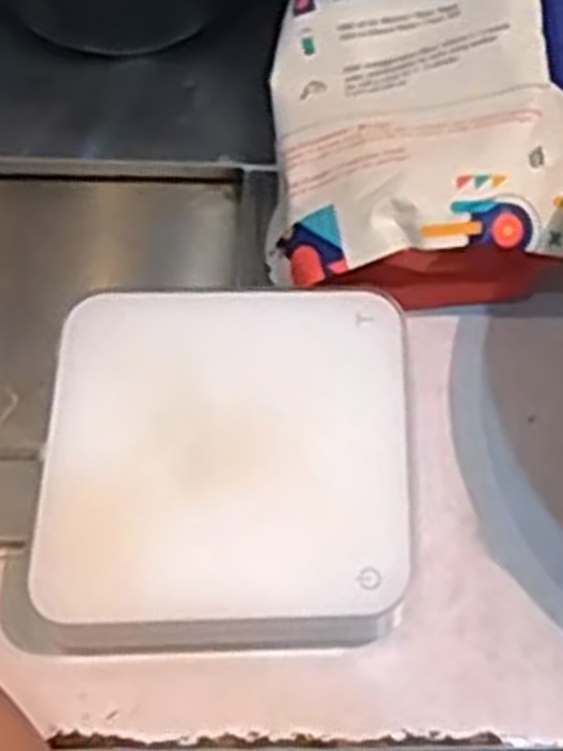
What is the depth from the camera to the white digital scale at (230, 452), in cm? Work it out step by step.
Edges: (39, 473), (412, 473)
Actual span parallel to the image plane ≈ 16.6 cm
Span in pixels = 412 - 39 = 373 px
Focal length ≈ 1150 px
Distance = focal length · actual span / span in pixels = 1150 · 16.6 / 373 = 51.2 cm
